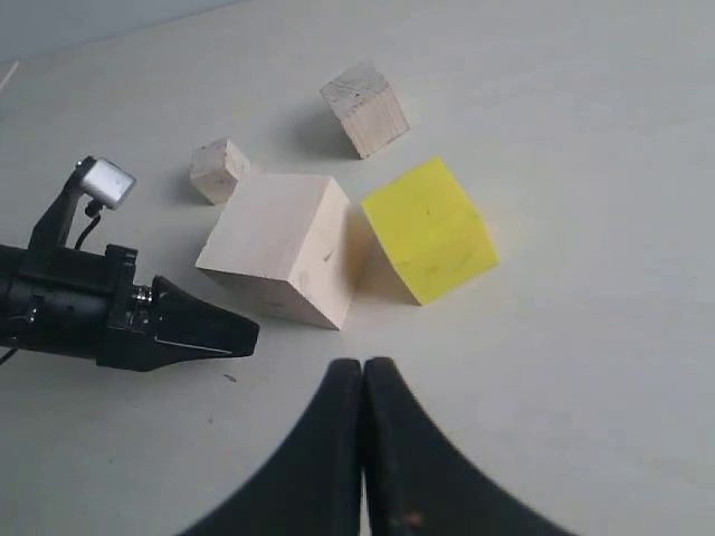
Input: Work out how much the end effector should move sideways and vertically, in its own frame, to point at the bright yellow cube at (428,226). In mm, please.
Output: right 46 mm, down 32 mm
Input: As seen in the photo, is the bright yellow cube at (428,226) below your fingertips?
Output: no
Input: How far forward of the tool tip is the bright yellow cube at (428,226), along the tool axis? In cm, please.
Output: 22.1 cm
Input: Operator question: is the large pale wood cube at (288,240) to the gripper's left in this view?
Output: yes
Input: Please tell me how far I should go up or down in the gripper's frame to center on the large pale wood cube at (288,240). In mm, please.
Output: down 45 mm
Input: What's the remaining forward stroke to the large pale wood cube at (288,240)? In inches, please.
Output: 9.1 in
